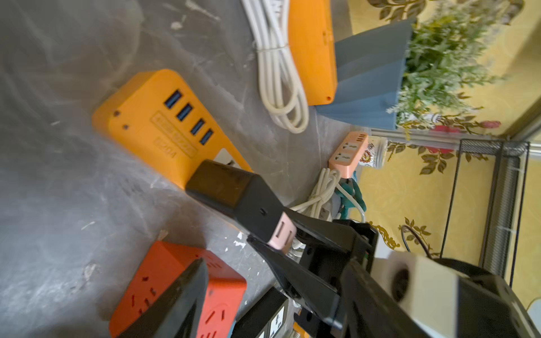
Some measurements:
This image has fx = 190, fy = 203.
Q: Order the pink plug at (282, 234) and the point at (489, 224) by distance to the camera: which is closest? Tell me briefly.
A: The pink plug at (282, 234) is nearer the lens.
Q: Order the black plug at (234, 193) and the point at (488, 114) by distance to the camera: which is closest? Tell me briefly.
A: The black plug at (234, 193) is nearer the lens.
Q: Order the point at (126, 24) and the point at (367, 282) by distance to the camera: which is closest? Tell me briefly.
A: The point at (367, 282) is nearer the lens.
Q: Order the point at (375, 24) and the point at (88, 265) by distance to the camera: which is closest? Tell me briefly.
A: The point at (88, 265) is nearer the lens.
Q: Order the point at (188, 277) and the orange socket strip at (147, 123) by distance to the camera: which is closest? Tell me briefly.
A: The point at (188, 277) is nearer the lens.
